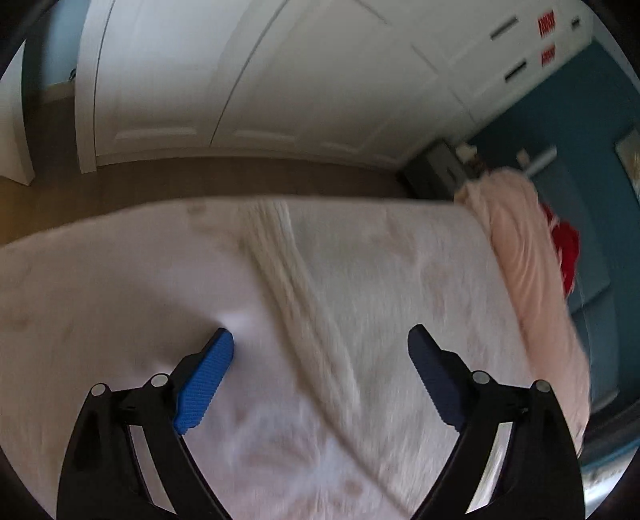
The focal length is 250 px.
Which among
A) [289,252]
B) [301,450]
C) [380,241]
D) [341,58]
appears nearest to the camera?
[301,450]

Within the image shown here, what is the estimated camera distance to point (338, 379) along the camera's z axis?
0.120 meters

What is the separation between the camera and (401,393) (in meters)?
0.141

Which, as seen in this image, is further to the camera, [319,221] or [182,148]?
[182,148]

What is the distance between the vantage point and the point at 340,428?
10.6 centimetres

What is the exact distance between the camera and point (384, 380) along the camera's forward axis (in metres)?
0.138

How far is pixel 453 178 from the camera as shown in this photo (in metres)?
1.241

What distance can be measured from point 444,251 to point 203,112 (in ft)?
2.190

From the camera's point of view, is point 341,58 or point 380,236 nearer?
point 380,236

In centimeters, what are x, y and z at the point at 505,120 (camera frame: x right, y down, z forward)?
(127.9, -96.3, 111.2)

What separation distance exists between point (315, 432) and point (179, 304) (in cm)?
8.8

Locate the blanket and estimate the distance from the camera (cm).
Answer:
(120,288), 8.2 cm

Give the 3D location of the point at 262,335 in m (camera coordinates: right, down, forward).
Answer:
(-0.027, 0.036, 0.112)

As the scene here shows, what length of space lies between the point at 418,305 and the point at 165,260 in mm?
187

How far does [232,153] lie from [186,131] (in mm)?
203

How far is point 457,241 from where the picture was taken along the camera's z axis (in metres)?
0.338

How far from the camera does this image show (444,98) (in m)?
0.819

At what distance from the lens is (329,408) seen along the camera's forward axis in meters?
0.109
